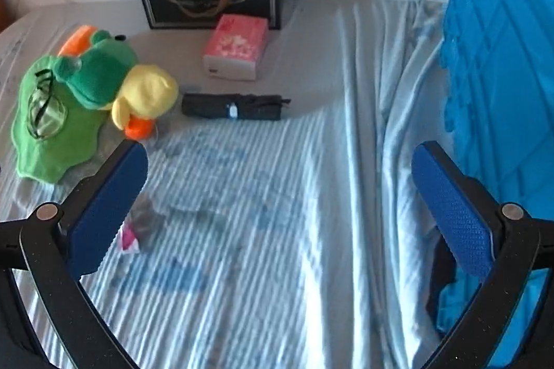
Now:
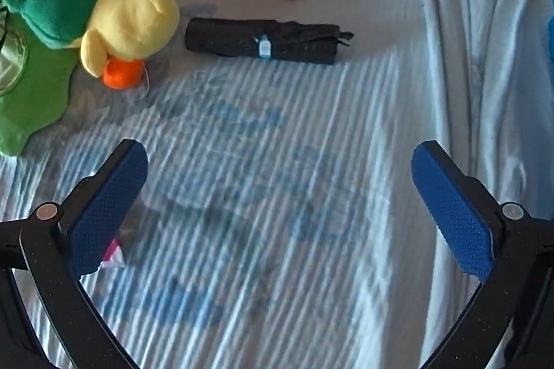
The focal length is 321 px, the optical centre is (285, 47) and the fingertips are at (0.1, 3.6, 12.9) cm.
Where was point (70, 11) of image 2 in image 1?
[105, 84]
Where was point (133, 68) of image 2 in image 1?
[147, 124]
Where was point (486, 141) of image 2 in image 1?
[385, 161]
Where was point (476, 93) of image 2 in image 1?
[380, 132]
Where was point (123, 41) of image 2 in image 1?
[143, 105]
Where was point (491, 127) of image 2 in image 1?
[389, 152]
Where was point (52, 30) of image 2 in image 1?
[93, 96]
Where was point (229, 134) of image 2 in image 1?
[211, 165]
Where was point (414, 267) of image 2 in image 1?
[341, 245]
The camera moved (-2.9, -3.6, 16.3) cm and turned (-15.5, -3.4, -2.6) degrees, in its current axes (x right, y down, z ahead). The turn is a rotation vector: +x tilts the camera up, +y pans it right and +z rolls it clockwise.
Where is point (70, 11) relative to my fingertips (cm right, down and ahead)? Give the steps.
Match in image 1: (105, 84)
Lens distortion: too large to triangulate
Depth ≈ 24.6 cm
Right of the camera ≈ -19.8 cm
Down from the camera ≈ -3.4 cm
Offset = (right, down, depth) − fingertips = (-19.8, -3.4, 24.6) − (0.1, 3.6, 12.9) = (-19.9, -7.0, 11.7) cm
Would the fingertips close on that exact spot? no
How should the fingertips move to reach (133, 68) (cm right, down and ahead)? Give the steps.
Match in image 1: (147, 124)
Lens distortion: too large to triangulate
Depth ≈ 27.9 cm
Right of the camera ≈ -14.4 cm
Down from the camera ≈ 2.0 cm
Offset = (right, down, depth) − fingertips = (-14.4, 2.0, 27.9) − (0.1, 3.6, 12.9) = (-14.5, -1.6, 15.0) cm
Would the fingertips close on that exact spot? no
